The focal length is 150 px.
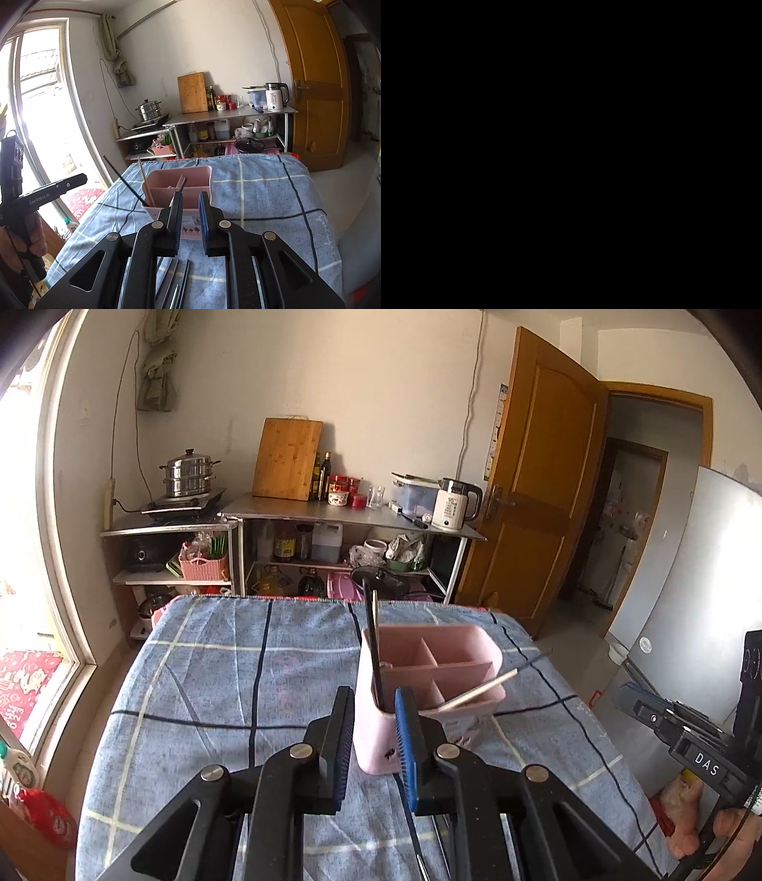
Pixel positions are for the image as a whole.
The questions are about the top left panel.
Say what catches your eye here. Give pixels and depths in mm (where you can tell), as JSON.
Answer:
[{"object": "holder", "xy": [196, 194]}, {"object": "black chopstick", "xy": [124, 181]}, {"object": "light chopstick", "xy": [146, 184], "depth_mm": 310}]

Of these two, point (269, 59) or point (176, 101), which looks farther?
point (176, 101)

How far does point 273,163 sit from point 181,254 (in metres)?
0.419

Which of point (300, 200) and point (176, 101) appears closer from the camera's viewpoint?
point (300, 200)

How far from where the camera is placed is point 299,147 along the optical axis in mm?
1146

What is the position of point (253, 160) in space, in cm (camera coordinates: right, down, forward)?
(23.8, 0.3, 51.7)

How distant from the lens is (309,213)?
0.814 ft

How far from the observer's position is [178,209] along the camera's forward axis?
0.309 ft

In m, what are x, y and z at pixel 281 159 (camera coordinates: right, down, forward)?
(0.340, -0.001, 0.470)

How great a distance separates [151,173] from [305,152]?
1.502 metres

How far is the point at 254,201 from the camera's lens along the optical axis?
35.0cm

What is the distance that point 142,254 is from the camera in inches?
2.15

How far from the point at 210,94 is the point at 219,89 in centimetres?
12.7

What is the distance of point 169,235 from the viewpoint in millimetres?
72

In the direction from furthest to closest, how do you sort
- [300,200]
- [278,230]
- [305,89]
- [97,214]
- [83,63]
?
[83,63]
[305,89]
[97,214]
[300,200]
[278,230]

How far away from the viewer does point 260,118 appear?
4.224 feet

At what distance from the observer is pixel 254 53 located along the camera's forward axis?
43.80 inches

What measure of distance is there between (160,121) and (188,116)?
29.3cm
